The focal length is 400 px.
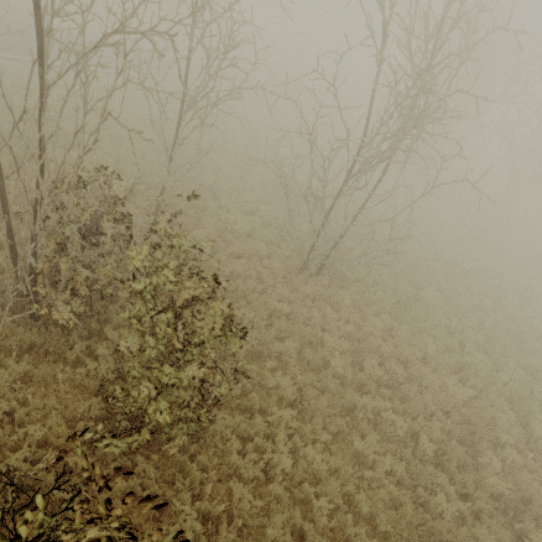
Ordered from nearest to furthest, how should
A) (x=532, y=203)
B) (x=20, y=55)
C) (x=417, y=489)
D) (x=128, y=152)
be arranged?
1. (x=417, y=489)
2. (x=128, y=152)
3. (x=20, y=55)
4. (x=532, y=203)

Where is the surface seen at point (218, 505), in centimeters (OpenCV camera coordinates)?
(-83, 369, 663)

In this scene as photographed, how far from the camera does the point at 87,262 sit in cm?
749

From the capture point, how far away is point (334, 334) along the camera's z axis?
34.6 ft

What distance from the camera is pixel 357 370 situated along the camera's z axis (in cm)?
1018

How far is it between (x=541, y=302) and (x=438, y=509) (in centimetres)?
1349

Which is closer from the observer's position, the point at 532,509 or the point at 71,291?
the point at 71,291

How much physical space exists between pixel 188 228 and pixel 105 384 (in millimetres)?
6040

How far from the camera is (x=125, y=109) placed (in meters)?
18.1

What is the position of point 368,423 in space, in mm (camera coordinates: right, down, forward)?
(2240, 3466, 9363)

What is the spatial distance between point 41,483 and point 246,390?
3.97 meters

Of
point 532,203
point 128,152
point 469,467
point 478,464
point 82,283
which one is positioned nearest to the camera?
point 82,283

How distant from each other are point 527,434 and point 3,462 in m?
11.8

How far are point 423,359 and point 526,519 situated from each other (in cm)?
426

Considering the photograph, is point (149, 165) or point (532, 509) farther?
point (149, 165)

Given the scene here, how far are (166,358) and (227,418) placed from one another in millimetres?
1987

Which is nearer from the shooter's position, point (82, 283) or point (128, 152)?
point (82, 283)

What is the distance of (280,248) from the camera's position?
1380 centimetres

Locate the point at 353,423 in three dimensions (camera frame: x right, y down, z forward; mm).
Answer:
(1866, 3406, 9207)

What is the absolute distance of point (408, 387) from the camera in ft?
32.7

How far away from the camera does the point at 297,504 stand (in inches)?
291

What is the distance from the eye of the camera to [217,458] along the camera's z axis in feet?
24.6

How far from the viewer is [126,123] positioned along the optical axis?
1698cm
